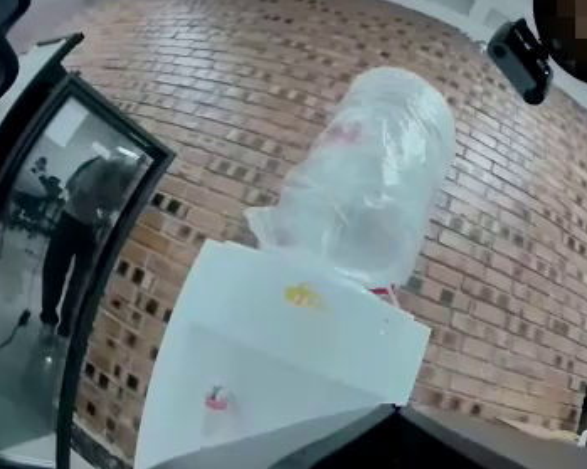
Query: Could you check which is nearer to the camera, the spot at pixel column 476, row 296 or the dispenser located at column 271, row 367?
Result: the dispenser located at column 271, row 367
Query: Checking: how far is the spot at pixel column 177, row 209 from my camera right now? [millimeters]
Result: 836 mm
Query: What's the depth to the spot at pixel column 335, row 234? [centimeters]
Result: 35.8 cm
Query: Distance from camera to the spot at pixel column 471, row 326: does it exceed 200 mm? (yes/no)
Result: yes
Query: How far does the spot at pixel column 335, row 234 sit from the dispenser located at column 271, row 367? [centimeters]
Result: 19.3 cm
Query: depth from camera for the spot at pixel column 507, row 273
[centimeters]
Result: 59.2 cm
